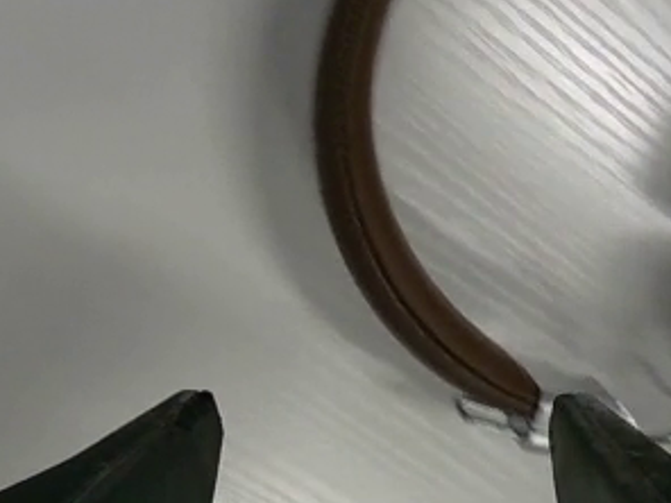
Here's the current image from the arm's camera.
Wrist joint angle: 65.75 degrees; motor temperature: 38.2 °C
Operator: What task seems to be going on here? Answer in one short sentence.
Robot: The gripper seems to be reaching to pick up a curved brown strap or handle with metal fittings.
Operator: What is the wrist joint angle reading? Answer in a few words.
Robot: 65.75 degrees
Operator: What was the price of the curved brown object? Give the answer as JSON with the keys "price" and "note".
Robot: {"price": null, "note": "The price can't be told from the photo."}
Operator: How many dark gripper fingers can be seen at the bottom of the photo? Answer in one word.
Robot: Two
Operator: Is the surface at (350, 171) or the surface at (601, 105) the nearer one?
Robot: The nearer to the camera, of the surface at (350, 171) and the surface at (601, 105), is the surface at (350, 171).
